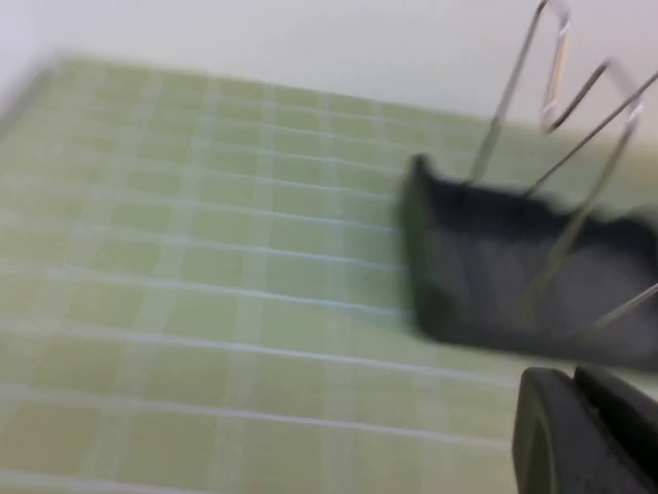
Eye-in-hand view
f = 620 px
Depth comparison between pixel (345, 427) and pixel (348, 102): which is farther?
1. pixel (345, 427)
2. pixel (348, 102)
2
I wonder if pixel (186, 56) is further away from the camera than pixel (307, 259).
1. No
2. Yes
2
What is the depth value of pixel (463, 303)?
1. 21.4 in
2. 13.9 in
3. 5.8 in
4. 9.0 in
2
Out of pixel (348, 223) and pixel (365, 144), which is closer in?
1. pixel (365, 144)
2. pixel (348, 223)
2
